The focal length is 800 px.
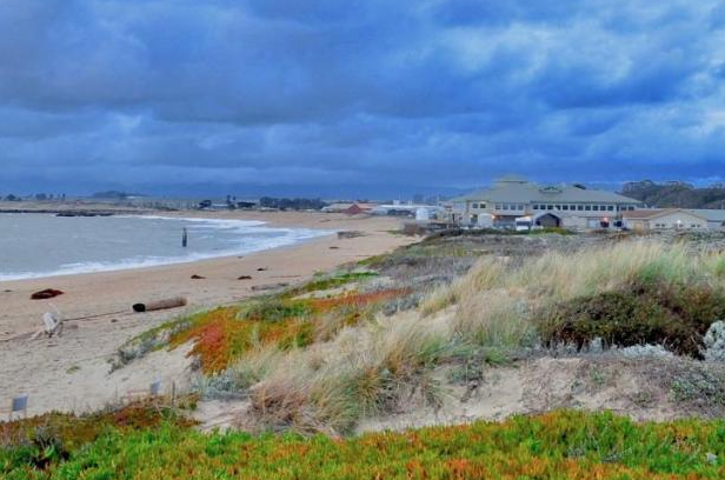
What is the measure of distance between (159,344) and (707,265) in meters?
10.4

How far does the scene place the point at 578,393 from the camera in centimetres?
849

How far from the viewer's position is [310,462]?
531cm

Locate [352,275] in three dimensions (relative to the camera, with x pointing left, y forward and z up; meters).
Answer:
(0.23, 24.63, -1.10)

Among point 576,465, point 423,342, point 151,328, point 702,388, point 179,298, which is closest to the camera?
point 576,465

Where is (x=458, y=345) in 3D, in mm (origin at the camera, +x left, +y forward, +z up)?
(-1241, 10099, -1340)

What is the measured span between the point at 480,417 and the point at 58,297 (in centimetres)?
2462

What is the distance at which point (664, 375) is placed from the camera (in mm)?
8380

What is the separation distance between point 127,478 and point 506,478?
2.70 meters

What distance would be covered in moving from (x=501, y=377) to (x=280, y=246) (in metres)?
56.9

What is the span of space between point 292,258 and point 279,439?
145 ft

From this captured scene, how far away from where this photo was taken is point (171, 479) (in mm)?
5337

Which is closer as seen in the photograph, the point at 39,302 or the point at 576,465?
the point at 576,465

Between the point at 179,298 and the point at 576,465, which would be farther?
the point at 179,298

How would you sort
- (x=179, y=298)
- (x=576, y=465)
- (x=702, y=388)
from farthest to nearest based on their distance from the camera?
(x=179, y=298) → (x=702, y=388) → (x=576, y=465)

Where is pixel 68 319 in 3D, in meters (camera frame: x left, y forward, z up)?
(8.10, 23.57, -2.22)

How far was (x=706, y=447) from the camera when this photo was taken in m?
5.81

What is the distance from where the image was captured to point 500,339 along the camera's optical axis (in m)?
10.8

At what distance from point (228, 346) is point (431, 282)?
7.24 m

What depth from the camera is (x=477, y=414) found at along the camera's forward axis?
8536 millimetres

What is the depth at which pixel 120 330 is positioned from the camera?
20.8 metres

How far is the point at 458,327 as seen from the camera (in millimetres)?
10994

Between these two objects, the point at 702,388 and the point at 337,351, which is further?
the point at 337,351
